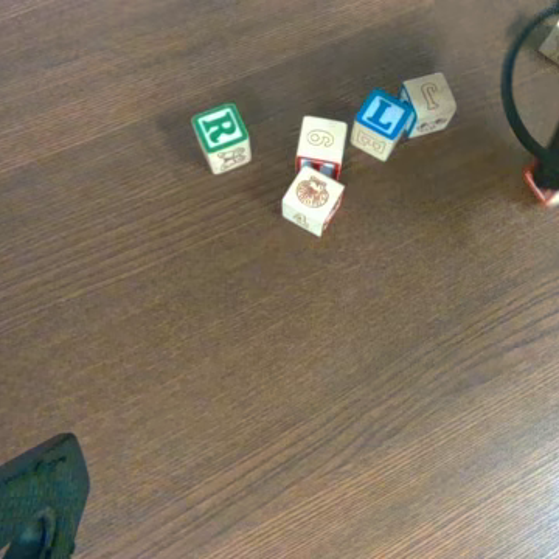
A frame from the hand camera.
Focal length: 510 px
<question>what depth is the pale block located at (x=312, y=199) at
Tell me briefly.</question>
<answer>The pale block located at (x=312, y=199) has a depth from the camera of 32.2 centimetres.</answer>
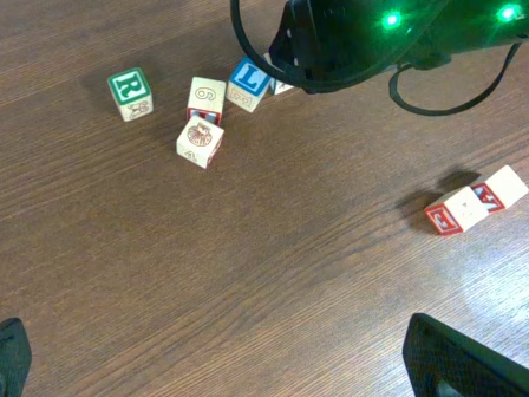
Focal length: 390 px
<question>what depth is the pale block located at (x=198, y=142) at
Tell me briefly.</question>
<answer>The pale block located at (x=198, y=142) has a depth from the camera of 32.2 centimetres.</answer>
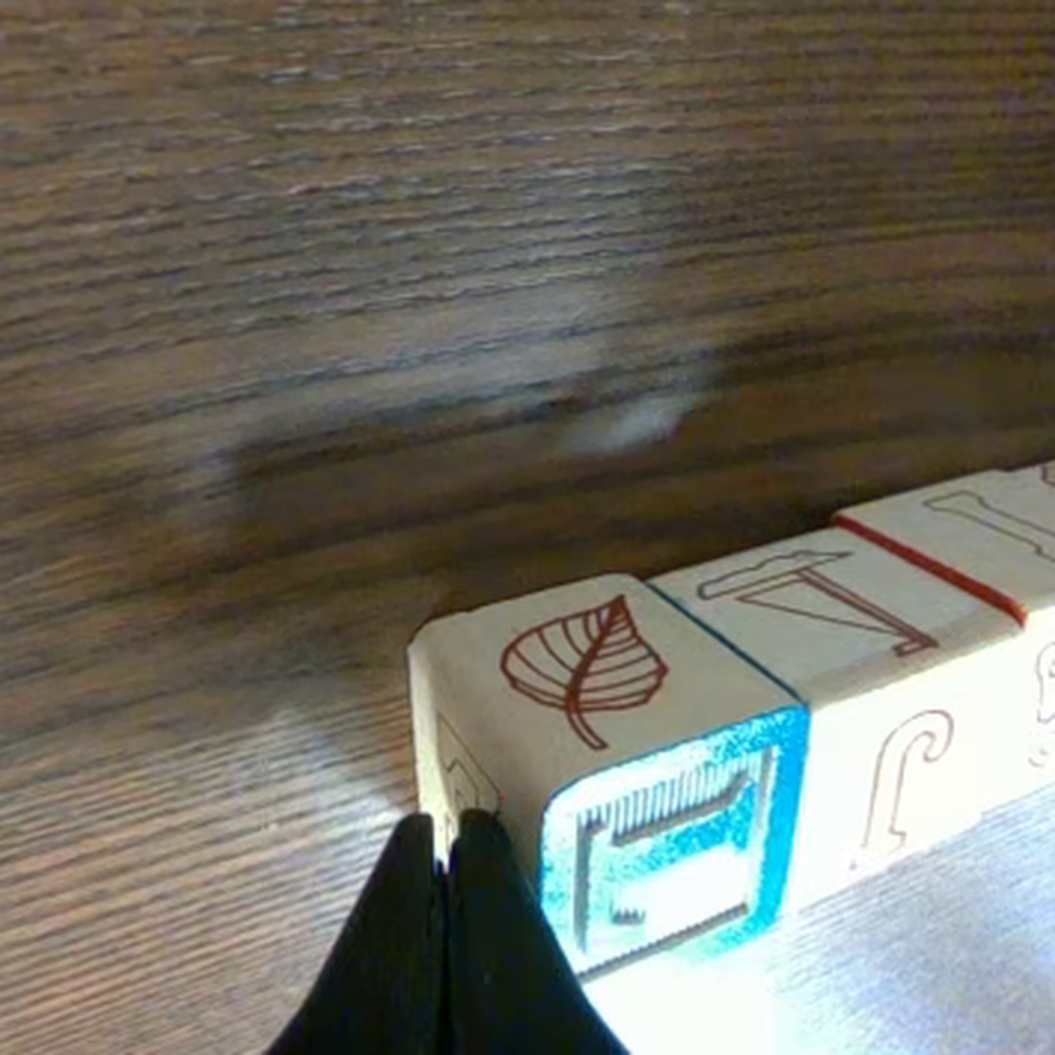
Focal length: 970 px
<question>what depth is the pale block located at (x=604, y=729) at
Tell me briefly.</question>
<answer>The pale block located at (x=604, y=729) has a depth from the camera of 9.0 centimetres.</answer>
